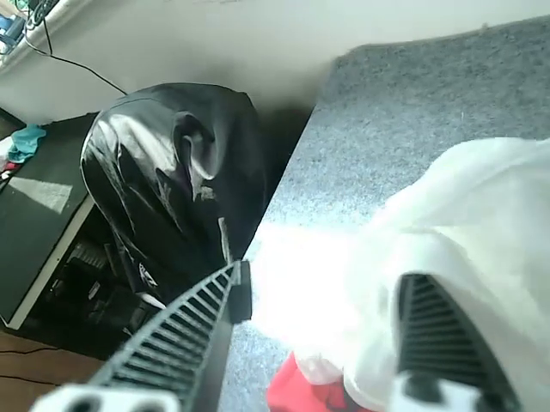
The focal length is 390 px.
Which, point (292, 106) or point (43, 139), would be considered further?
point (43, 139)

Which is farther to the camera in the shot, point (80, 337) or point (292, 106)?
point (80, 337)

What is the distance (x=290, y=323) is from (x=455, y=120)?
257mm

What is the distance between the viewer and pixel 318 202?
1.451 ft

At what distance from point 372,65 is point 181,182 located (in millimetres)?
294

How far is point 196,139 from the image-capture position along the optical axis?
52.3 cm

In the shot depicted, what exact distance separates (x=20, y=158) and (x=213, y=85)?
136.1 cm

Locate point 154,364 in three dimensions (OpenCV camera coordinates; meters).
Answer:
(-0.026, 0.035, 0.086)

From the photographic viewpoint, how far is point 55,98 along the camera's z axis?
1.198m

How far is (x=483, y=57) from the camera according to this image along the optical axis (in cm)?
39.8

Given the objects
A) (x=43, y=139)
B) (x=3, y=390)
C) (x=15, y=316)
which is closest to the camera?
(x=15, y=316)

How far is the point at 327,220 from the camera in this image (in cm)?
42.2

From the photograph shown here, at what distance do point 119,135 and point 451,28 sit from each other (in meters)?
0.466

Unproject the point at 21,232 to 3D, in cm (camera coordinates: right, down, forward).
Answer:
(-74.1, 7.4, 114.3)

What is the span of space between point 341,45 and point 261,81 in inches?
7.23

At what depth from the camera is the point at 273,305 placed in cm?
41.2

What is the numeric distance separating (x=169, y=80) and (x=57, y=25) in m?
0.263

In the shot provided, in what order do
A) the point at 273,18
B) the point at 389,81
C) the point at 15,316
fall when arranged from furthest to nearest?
the point at 15,316 → the point at 273,18 → the point at 389,81

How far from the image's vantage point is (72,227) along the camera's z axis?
950mm

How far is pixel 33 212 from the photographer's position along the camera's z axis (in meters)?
1.161

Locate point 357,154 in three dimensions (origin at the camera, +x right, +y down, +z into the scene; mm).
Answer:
(95, -59, 440)

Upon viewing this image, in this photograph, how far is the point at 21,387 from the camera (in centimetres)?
115.1

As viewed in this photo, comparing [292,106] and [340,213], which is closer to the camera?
[340,213]
